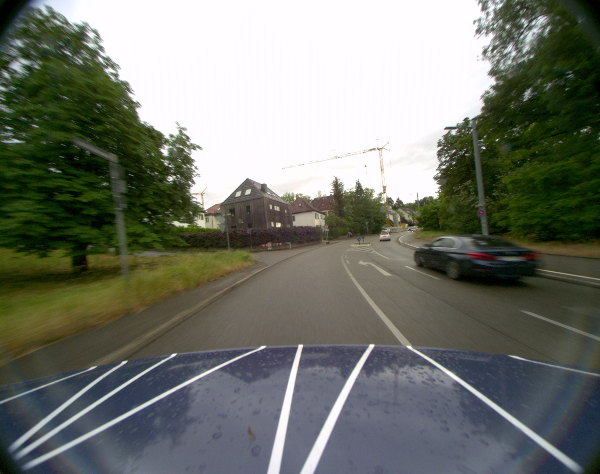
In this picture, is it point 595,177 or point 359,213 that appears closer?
point 595,177

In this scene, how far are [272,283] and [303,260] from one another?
6737 millimetres

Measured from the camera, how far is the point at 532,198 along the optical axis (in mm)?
13588

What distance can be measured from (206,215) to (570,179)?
59.8m

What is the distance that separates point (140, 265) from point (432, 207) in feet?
135

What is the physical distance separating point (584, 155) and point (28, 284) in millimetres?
29474

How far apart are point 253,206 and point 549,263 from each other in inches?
1249

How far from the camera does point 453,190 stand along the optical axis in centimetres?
2704

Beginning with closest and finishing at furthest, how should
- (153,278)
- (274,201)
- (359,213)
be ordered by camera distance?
(153,278) → (274,201) → (359,213)

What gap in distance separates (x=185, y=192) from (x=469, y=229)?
25.6m

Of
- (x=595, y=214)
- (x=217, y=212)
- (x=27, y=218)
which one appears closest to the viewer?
(x=27, y=218)

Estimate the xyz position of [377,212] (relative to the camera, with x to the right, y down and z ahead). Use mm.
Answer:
(25237, -8784, 69416)

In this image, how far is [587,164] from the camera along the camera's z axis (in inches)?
480

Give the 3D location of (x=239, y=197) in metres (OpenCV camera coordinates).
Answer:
(-10.22, -6.94, 34.60)

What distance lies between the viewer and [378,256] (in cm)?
1539

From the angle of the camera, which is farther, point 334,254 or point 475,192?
point 475,192

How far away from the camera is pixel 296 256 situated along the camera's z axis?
57.2ft

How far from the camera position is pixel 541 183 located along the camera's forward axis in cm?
1295

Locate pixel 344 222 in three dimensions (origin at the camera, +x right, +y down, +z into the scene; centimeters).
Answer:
(989, -386, 4862)

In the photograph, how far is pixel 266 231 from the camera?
1042 inches

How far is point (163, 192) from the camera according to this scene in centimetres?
1128

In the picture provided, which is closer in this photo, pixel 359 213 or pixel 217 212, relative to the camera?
pixel 217 212

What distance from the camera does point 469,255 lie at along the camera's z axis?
613 cm
